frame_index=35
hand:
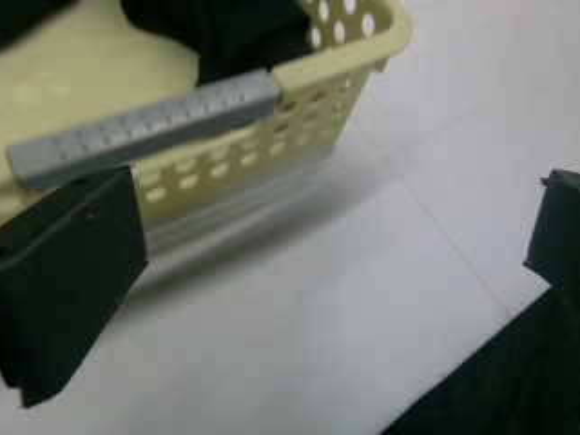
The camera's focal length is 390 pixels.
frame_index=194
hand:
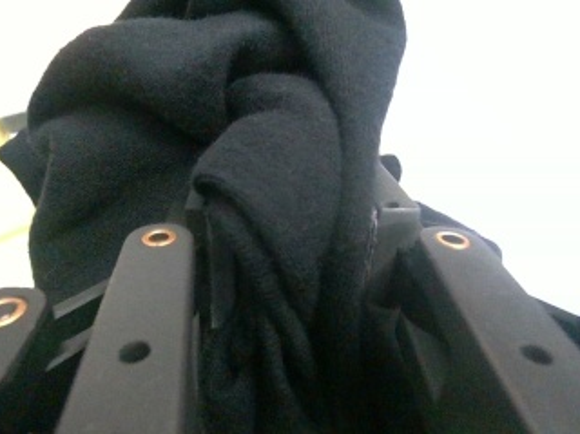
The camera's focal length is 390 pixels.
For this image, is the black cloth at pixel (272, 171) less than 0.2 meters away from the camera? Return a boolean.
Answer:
true
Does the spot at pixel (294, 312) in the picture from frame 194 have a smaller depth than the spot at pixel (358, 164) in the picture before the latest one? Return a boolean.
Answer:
true
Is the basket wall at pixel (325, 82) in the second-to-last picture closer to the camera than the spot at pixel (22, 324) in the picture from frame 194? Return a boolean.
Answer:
false
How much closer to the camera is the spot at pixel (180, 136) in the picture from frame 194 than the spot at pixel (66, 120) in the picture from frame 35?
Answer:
0.099 meters
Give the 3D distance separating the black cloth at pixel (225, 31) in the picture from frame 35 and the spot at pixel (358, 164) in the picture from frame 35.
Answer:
0.095 meters
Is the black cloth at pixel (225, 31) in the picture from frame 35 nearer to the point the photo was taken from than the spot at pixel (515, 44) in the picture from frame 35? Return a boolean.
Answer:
true
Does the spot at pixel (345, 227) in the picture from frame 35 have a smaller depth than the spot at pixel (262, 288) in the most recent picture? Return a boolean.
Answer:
false
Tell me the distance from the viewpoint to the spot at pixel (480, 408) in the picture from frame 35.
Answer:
0.172 meters
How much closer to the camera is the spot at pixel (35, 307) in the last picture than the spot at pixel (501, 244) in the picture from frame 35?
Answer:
0.148 meters
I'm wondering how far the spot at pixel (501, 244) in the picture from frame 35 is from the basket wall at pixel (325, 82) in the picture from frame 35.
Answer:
0.141 meters
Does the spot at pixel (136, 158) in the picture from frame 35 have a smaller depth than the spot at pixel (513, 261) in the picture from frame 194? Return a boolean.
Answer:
true
